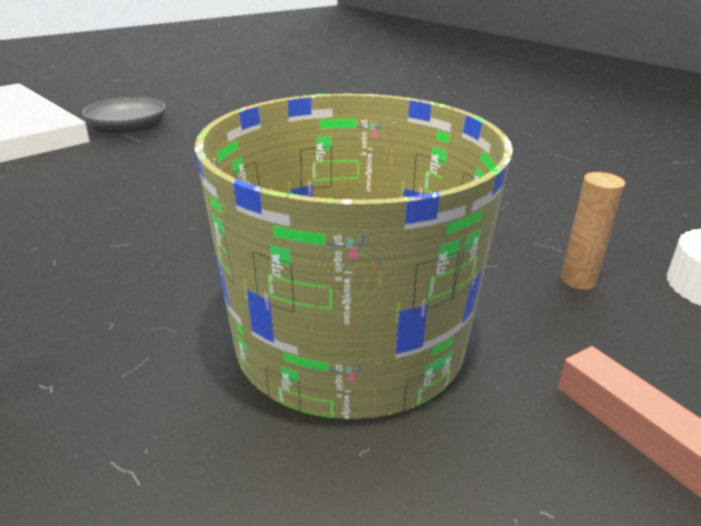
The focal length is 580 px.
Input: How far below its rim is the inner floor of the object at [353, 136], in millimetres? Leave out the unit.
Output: 99
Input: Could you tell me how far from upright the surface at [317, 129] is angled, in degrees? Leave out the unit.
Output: 3
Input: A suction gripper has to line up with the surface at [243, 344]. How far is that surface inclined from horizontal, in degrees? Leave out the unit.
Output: 86
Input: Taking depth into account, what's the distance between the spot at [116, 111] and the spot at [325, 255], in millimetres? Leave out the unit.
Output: 479
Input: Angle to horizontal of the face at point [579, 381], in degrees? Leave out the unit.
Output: 90
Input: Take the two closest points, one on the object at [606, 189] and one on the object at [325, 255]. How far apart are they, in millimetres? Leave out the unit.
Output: 72
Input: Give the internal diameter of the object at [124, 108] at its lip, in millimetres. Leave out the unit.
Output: 73
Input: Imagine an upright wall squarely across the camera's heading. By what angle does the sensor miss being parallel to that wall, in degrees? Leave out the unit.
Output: 32
